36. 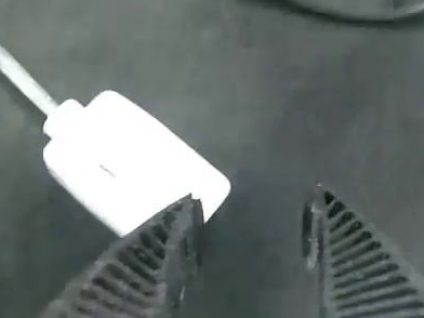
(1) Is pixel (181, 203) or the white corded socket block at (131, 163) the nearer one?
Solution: pixel (181, 203)
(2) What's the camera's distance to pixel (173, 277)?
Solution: 0.107 metres
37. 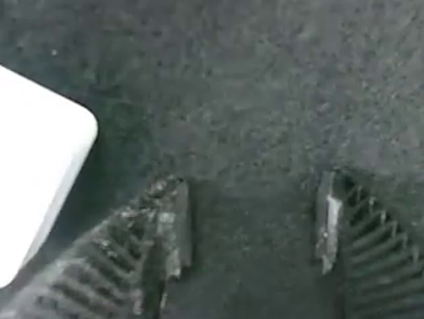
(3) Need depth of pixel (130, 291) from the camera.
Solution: 0.093 metres
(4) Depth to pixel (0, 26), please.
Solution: 0.109 metres
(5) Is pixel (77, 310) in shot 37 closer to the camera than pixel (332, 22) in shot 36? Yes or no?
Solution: yes
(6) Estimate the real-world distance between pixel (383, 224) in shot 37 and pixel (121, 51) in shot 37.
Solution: 0.056 metres
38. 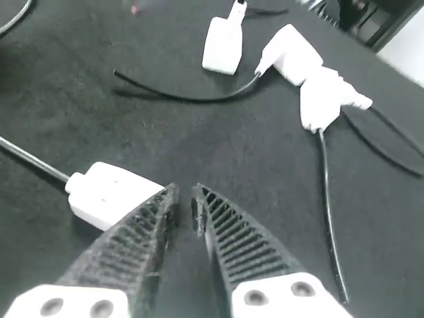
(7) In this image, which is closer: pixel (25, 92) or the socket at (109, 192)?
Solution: the socket at (109, 192)
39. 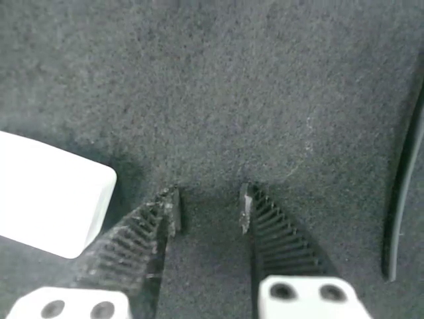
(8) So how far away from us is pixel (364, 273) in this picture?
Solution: 0.133 metres
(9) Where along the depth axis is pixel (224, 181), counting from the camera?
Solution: 0.121 metres
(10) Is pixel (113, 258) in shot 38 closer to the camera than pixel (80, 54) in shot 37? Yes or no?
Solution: yes
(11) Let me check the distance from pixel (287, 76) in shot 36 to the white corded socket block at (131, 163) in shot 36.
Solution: 0.072 metres
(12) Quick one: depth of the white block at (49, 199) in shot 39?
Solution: 0.099 metres
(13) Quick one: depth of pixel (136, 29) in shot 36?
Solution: 0.177 metres
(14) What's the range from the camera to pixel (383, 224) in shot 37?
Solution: 0.106 metres
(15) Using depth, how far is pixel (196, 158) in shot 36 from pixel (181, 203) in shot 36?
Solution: 0.033 metres
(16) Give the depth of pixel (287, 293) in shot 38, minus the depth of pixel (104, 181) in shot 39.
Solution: -0.029 metres
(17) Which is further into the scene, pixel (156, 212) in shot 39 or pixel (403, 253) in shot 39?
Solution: pixel (403, 253) in shot 39
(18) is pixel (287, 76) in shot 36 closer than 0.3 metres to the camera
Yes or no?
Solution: yes
